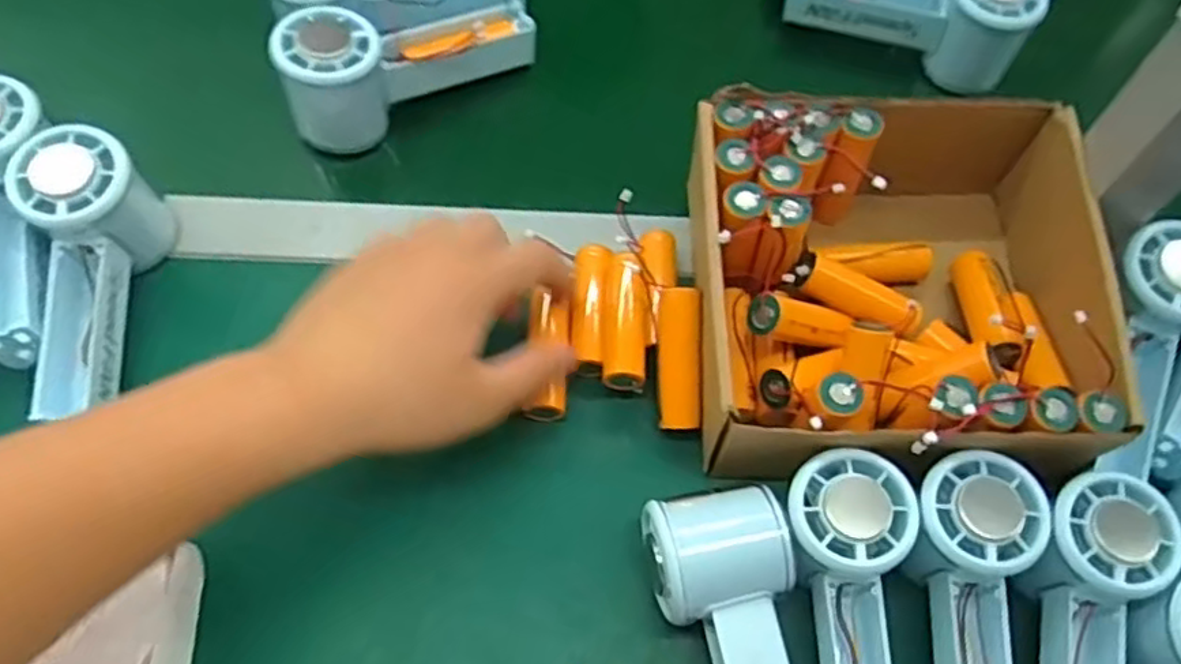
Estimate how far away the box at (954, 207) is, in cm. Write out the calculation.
Endpoints: (694, 280), (1118, 280)
True span ≈ 21.9 cm
Span in pixels = 1118 - 694 = 424 px
Focal length ≈ 790 px
Depth = focal length × true span / span in pixels = 790 × 21.9 / 424 = 40.8 cm
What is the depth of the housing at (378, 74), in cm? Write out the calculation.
Endpoints: (268, 57), (535, 57)
True span ≈ 15.8 cm
Span in pixels = 535 - 268 = 267 px
Depth = focal length × true span / span in pixels = 790 × 15.8 / 267 = 46.7 cm
